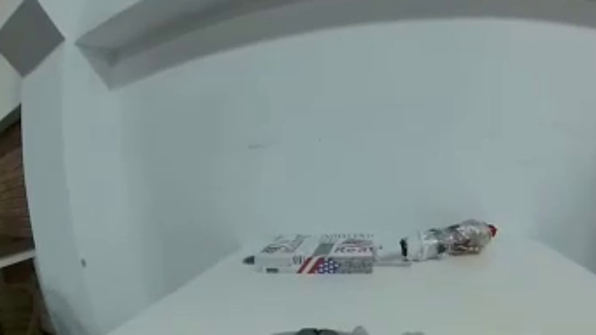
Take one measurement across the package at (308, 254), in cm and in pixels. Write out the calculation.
Physical span ≈ 27.0 cm
Endpoints: (253, 254), (376, 254)
Span in pixels = 376 - 253 = 123 px
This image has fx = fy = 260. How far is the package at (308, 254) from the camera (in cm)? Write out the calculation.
Distance from the camera = focal length × physical span / span in pixels = 260 × 27.0 / 123 = 57.1 cm
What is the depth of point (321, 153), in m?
0.669
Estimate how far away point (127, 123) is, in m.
0.800
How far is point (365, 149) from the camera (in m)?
0.643
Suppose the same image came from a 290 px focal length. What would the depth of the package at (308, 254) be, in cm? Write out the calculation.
Distance from the camera = focal length × physical span / span in pixels = 290 × 27.0 / 123 = 63.7 cm
